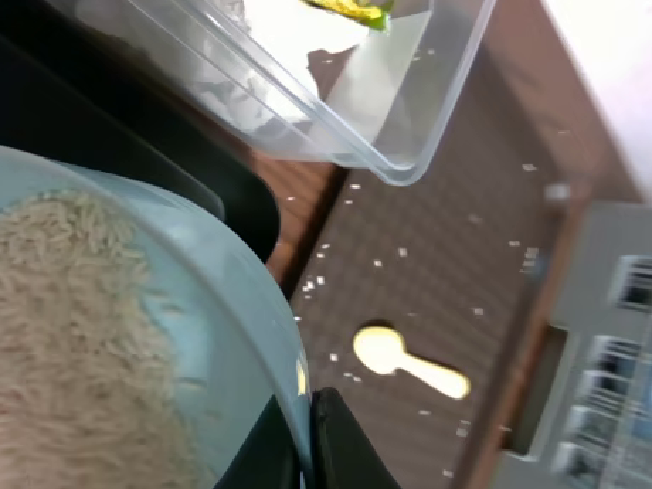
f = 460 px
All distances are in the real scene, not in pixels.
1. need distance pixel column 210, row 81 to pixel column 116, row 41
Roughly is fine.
44 mm
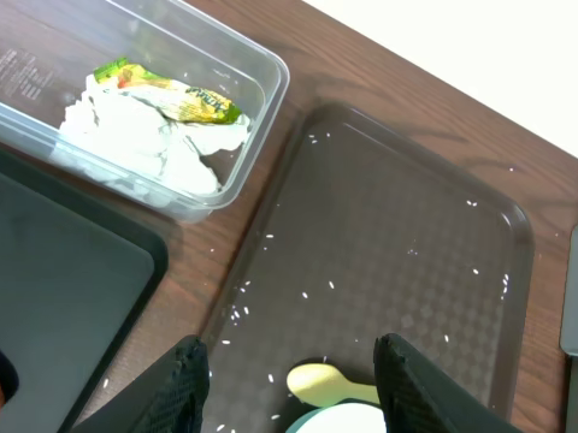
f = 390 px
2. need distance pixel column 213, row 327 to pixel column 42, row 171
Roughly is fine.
180 mm
